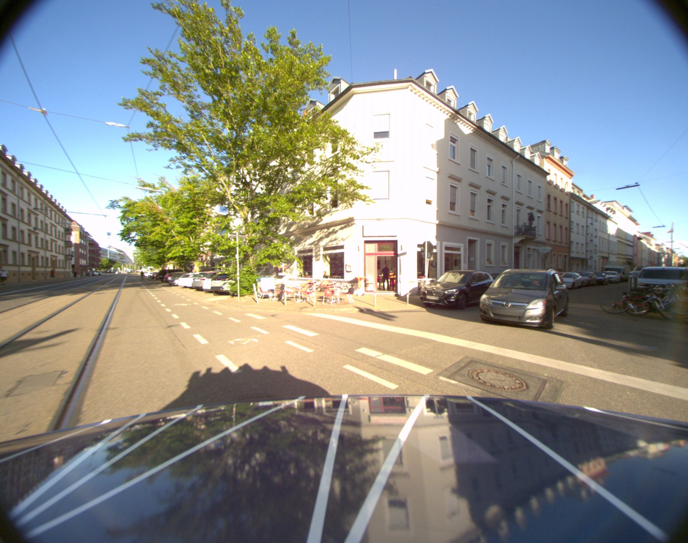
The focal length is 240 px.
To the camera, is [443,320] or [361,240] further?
[361,240]

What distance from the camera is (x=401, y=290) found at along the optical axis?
1388 cm

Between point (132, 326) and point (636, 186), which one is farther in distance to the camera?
point (636, 186)

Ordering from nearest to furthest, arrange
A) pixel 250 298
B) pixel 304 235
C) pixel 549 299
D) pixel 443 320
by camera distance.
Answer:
pixel 549 299 → pixel 443 320 → pixel 250 298 → pixel 304 235

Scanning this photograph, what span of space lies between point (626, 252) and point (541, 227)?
5567cm

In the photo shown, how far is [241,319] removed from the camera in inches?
340

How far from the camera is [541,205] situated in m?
25.4

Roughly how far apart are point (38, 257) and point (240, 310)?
5402 centimetres

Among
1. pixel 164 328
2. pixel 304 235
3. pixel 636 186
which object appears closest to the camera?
pixel 164 328

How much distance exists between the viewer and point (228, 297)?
605 inches

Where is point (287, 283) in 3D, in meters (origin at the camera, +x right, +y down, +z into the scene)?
(-4.88, 0.78, 20.35)

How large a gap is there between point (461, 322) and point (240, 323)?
7.37 meters

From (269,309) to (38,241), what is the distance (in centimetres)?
5550

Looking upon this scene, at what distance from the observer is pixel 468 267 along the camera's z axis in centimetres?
1752

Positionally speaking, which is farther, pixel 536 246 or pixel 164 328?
pixel 536 246

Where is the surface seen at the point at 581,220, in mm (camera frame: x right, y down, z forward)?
(33867, -7697, 34621)

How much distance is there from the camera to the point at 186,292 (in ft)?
62.8

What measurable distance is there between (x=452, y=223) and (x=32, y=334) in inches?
752

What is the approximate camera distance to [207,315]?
941 cm

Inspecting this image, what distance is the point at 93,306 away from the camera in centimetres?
1129

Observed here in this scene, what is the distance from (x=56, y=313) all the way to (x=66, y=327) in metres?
3.88

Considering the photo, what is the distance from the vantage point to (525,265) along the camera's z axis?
76.9 ft

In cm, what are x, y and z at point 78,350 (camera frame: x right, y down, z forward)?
(-568, 163, 515)
